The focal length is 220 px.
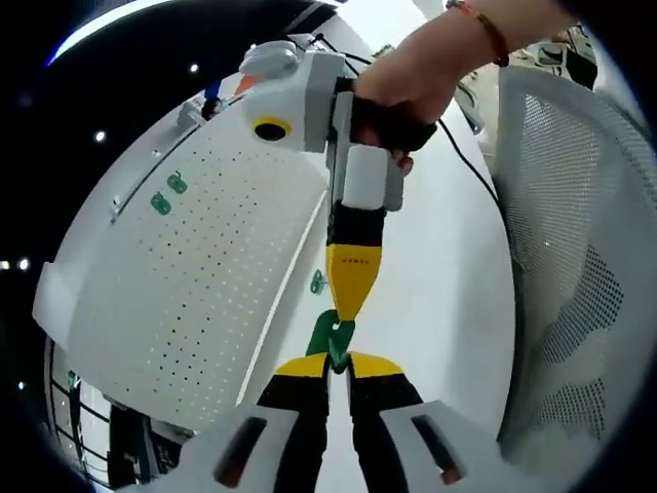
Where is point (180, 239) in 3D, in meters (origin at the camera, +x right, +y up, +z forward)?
(-0.275, 0.021, 0.317)

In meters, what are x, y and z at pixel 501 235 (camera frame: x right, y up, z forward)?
(0.205, 0.019, 0.208)

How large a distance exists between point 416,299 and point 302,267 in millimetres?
276

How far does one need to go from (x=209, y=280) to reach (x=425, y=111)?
40.4cm

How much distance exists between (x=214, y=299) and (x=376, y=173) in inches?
14.73

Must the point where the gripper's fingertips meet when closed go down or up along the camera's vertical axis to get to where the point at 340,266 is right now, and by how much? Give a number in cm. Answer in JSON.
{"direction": "up", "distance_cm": 4.4}

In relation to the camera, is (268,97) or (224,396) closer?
(268,97)

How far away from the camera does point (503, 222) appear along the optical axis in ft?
0.703

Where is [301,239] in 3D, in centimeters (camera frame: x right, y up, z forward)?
(-8.0, 2.9, 52.7)

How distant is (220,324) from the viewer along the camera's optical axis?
351 millimetres

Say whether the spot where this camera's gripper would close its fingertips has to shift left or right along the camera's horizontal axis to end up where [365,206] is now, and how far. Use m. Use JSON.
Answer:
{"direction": "right", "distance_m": 0.017}

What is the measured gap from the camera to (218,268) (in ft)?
1.204

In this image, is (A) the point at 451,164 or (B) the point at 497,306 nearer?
(B) the point at 497,306

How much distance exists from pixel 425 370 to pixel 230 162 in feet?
1.643

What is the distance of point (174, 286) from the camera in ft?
0.979

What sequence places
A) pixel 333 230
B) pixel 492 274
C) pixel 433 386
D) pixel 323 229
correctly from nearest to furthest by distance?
pixel 333 230 < pixel 433 386 < pixel 492 274 < pixel 323 229

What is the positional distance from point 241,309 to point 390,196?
1.230 ft

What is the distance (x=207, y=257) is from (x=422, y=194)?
40.3cm

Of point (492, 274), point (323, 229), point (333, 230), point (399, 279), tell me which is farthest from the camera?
point (323, 229)

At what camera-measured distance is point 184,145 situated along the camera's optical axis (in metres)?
0.326

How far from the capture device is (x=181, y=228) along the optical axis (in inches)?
12.61

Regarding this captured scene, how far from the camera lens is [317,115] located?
11.4cm

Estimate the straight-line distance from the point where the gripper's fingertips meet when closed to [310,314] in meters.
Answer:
0.248

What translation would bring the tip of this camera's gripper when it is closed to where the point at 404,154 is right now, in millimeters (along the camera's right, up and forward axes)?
(59, 127, 29)

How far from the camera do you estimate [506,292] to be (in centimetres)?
17.3

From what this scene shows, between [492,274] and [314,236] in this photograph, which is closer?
[492,274]

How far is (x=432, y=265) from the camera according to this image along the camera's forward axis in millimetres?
259
